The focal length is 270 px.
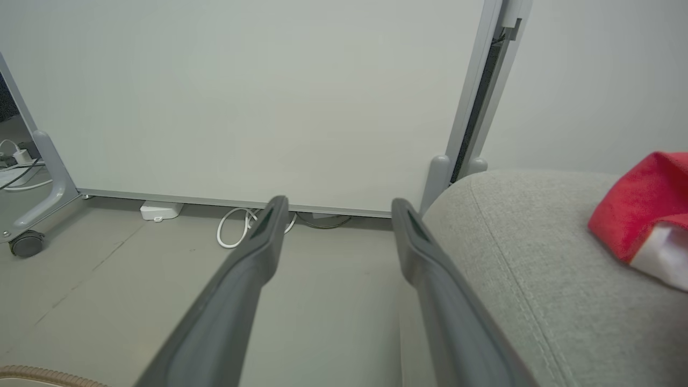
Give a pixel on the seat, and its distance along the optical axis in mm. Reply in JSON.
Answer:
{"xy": [537, 268], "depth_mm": 178}

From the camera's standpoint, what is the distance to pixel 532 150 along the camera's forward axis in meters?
0.55

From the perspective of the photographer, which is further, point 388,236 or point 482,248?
point 388,236

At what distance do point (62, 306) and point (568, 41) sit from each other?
106.7cm

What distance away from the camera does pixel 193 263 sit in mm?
601

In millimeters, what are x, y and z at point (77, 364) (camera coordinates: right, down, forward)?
(-441, 285, 407)

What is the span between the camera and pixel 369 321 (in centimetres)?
50.6

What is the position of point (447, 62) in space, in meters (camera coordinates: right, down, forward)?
(0.191, -0.237, 0.470)

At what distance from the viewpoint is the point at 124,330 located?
46.3 cm

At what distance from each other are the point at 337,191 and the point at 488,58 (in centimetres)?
40.7

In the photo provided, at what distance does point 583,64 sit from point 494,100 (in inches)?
6.21

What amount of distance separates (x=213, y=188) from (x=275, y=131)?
9.34 inches

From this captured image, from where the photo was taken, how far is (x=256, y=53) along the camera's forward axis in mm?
483

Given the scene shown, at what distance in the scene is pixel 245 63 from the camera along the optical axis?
0.49 m

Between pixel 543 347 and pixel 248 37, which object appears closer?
pixel 543 347

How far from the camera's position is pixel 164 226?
69.8 cm

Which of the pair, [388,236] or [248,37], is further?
[388,236]

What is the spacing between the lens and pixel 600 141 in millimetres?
522
